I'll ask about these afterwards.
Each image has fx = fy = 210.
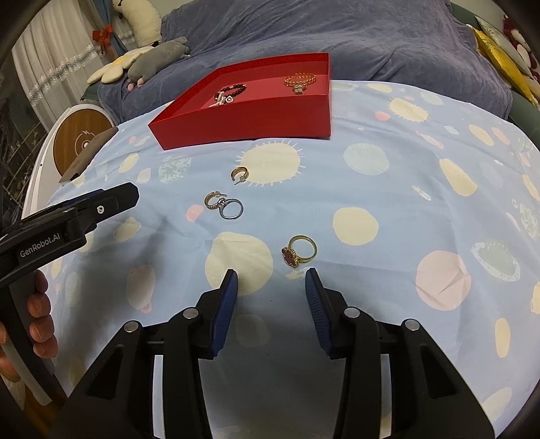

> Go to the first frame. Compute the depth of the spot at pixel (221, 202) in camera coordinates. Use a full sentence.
Seen from the camera, the spot at pixel (221, 202) lies at a depth of 18.1cm.
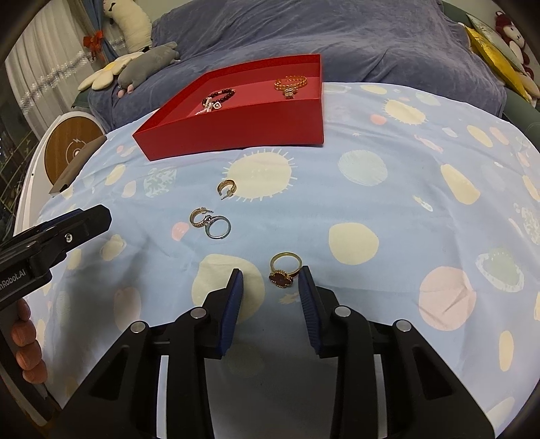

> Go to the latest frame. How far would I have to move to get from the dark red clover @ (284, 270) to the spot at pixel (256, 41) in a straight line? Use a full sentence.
distance from the dark red clover @ (284, 270) to the spot at pixel (256, 41) is roughly 112.5cm
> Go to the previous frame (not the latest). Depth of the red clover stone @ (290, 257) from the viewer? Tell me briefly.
The red clover stone @ (290, 257) sits 13.9cm from the camera.
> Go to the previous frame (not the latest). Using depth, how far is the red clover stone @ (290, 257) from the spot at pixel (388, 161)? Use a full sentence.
In the real scene, the red clover stone @ (290, 257) and the spot at pixel (388, 161) are separated by 13.3cm, point to point.
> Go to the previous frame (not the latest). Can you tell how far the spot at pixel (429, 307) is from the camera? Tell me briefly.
The scene depth at the spot at pixel (429, 307) is 9.5cm.
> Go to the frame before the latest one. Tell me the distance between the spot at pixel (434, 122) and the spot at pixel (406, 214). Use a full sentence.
A string stretched from the spot at pixel (434, 122) to the spot at pixel (406, 214) would measure 18.5cm.
